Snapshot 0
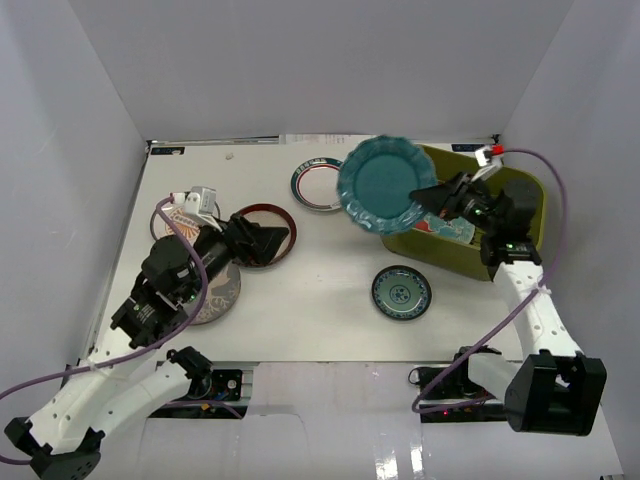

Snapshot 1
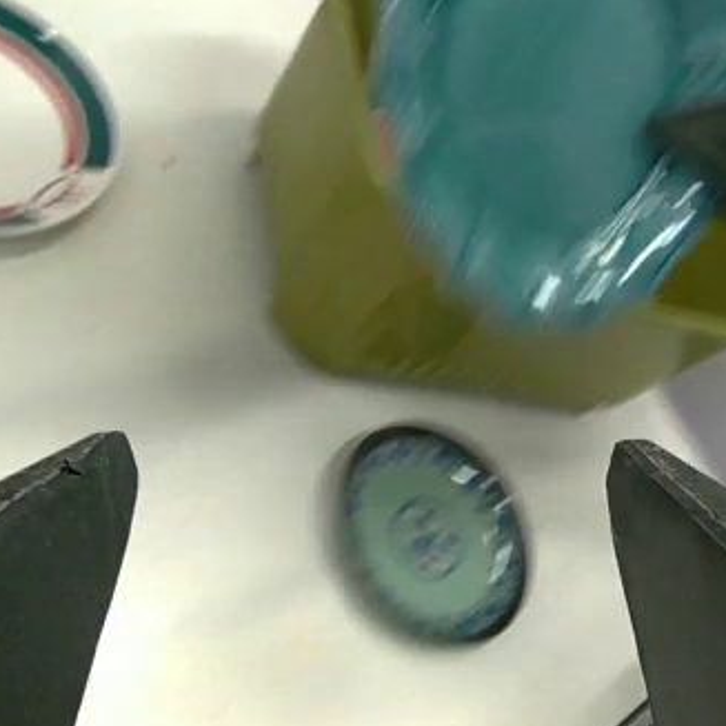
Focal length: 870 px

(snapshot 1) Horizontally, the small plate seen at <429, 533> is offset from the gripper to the right.
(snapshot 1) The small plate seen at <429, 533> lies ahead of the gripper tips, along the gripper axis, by 0.190 meters.
